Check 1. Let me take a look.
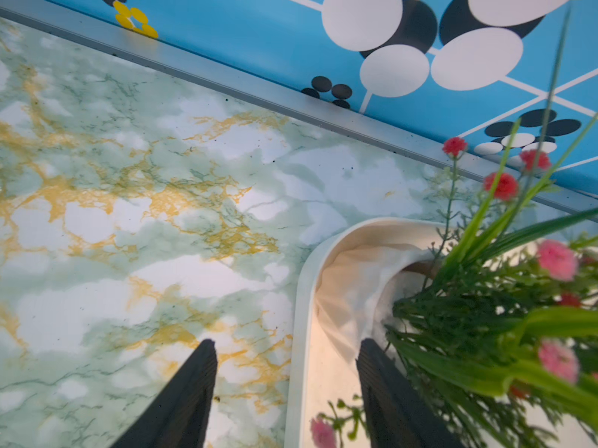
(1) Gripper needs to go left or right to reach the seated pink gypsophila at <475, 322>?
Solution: right
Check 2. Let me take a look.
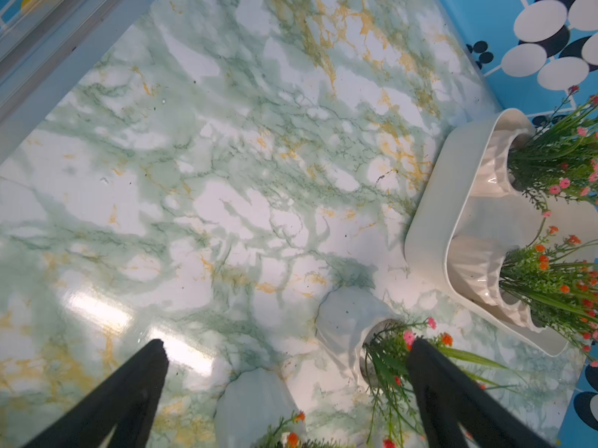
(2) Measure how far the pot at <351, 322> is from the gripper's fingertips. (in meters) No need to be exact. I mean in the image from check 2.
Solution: 0.21 metres
